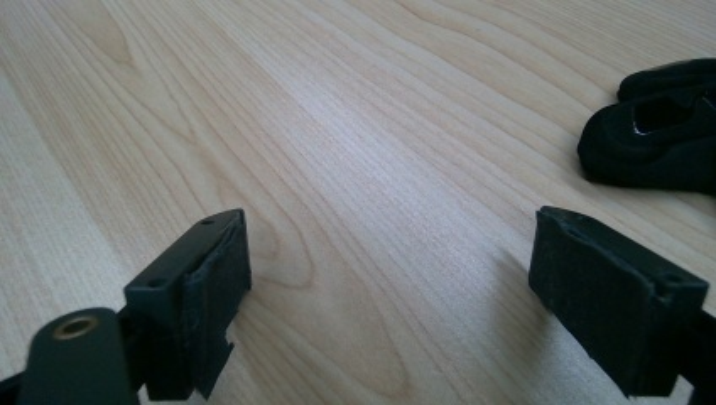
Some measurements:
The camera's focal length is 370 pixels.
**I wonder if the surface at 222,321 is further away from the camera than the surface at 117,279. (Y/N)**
N

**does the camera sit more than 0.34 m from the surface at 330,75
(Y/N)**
N

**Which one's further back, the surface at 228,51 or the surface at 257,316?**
The surface at 228,51

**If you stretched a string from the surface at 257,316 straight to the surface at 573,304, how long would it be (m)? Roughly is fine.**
0.08 m

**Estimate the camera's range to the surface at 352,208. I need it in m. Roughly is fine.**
0.11 m

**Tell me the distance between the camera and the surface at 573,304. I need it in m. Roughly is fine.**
0.08 m

